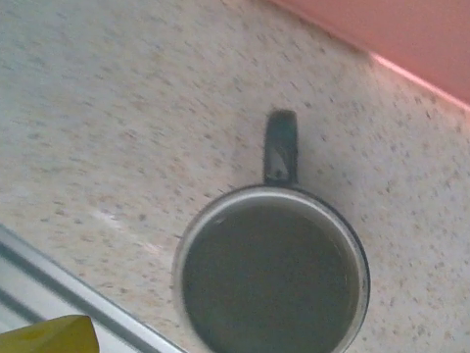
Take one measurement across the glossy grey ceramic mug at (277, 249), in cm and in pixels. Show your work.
Physical size ≈ 7.0 cm
Opposite edges: (177, 302), (341, 217)
Apparent size = √((341 - 177)² + (302 - 217)²) = 185 px
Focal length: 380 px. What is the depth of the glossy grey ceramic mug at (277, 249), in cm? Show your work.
Depth = focal length × physical size / apparent size = 380 × 7.0 / 185 = 14.4 cm
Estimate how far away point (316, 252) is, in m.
0.144
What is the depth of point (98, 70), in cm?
26.6
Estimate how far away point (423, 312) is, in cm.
24.9
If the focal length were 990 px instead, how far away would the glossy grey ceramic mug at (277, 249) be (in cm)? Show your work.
Depth = focal length × physical size / apparent size = 990 × 7.0 / 185 = 37.5 cm
